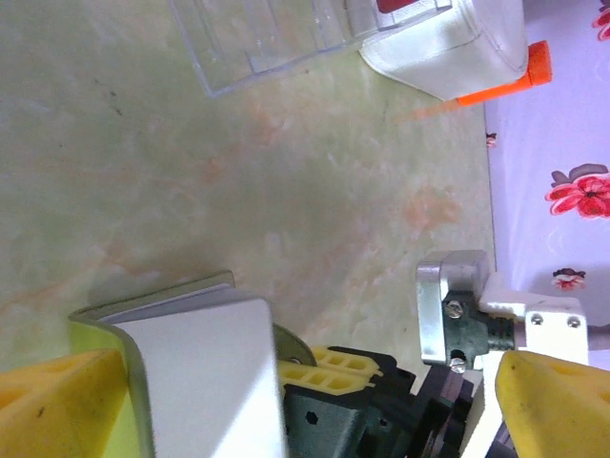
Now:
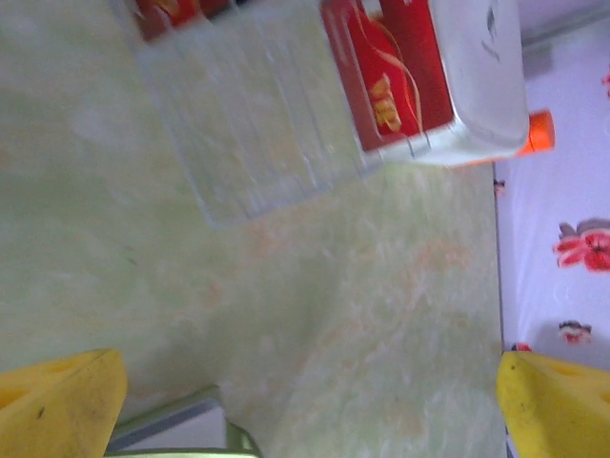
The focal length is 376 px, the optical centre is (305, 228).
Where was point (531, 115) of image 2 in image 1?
[530, 46]
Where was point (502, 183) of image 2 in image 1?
[493, 136]
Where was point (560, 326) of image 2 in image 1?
[554, 274]
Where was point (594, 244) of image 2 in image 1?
[586, 190]
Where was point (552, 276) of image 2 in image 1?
[545, 225]
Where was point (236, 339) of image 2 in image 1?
[240, 229]
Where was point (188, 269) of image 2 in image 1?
[183, 136]
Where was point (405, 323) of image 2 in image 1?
[410, 253]
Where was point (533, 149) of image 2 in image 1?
[531, 82]
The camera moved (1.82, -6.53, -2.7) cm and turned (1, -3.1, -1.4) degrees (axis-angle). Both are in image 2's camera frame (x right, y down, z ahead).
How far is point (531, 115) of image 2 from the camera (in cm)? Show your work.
In image 1: (530, 46)
Lens distortion: small
Without the rotation = (530, 46) rotated by (-1, 3.1, 1.4) degrees = (561, 54)
Shift in y = 54 − 115 = -61 px
Pixels from centre = 54 − 228 = -174 px
Depth = (focal length × move down − pixels from centre × move ahead) ÷ shift = (376 × (-6.53) − (-174) × (-2.7)) ÷ (-61) = (-2455.28 − 469.8) ÷ (-61) = -2925.08 ÷ (-61) = 48.0 cm
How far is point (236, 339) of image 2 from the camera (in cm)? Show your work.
In image 1: (240, 229)
Lens distortion: small
Without the rotation = (240, 229) rotated by (-1, 3.1, 1.4) degrees = (261, 234)
Shift in y = 234 − 339 = -105 px
Pixels from centre = 234 − 228 = 6 px
Depth = (focal length × move down − pixels from centre × move ahead) ÷ shift = (376 × (-6.53) − 6 × (-2.7)) ÷ (-105) = (-2455.28 − (-16.2)) ÷ (-105) = -2439.08 ÷ (-105) = 23.2 cm
